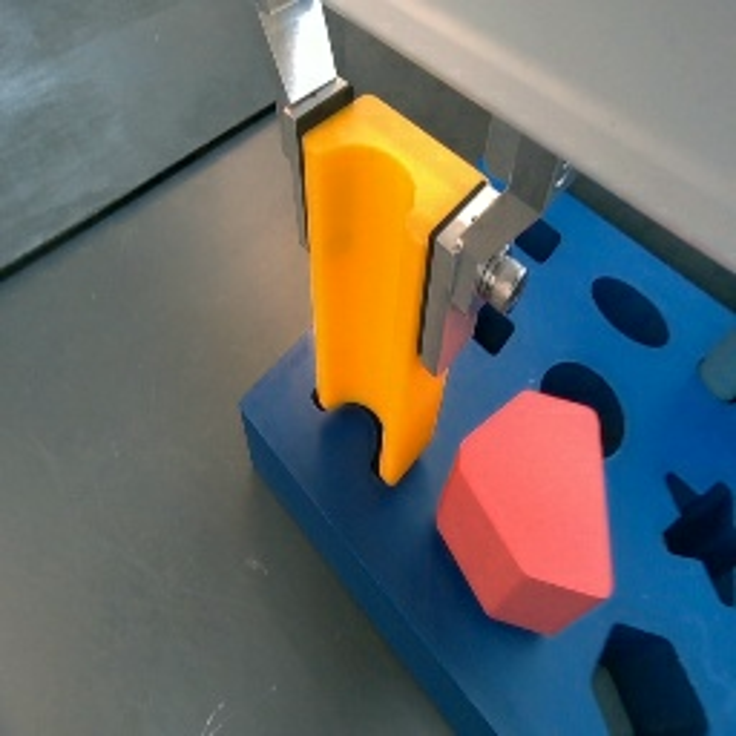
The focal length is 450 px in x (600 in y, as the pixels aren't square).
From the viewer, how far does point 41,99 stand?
308 mm

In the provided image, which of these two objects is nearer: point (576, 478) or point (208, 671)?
point (576, 478)

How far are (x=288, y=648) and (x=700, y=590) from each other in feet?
0.598

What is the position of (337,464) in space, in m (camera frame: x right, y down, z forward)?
(-0.010, 0.033, 0.203)

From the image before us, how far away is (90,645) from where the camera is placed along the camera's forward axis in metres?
0.210

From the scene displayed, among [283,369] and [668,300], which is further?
[668,300]

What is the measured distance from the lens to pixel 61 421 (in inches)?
10.19

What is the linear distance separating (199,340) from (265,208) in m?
0.102

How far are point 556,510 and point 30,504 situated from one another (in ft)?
0.844

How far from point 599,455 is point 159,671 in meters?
0.202

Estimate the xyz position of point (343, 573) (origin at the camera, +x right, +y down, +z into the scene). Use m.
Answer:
(-0.008, 0.074, 0.214)

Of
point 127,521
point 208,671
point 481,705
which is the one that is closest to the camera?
point 481,705

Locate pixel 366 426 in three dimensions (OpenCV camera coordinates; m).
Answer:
(0.003, 0.021, 0.212)

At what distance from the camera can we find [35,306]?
29.3 cm

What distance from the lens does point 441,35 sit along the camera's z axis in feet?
0.258

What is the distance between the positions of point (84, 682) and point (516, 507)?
0.200 meters

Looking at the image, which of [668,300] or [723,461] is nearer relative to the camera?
[723,461]

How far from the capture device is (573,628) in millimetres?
178

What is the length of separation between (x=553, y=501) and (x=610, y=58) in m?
0.111

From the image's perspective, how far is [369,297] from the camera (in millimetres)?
161

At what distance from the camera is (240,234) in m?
0.333

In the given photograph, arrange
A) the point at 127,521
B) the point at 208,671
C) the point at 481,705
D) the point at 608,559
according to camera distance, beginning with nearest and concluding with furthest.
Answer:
the point at 608,559
the point at 481,705
the point at 208,671
the point at 127,521

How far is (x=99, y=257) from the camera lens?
31.4cm
